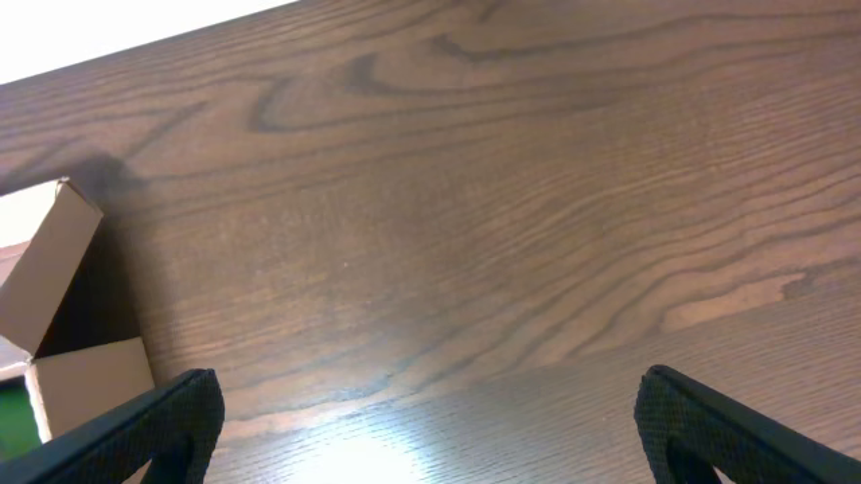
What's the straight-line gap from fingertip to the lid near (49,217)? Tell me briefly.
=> The gap is 0.347 m.
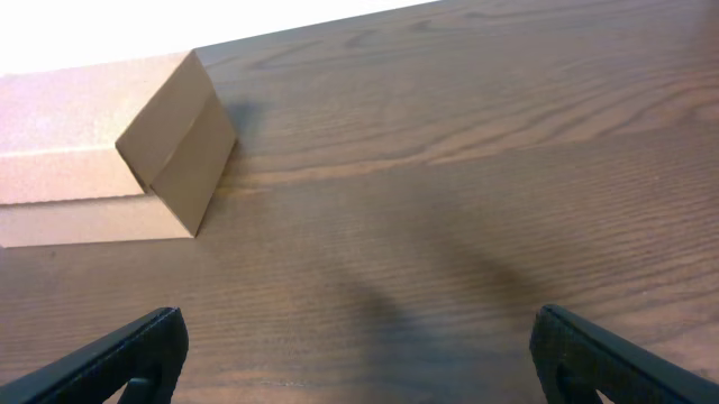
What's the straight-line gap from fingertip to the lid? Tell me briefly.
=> The gap is 0.254 m.
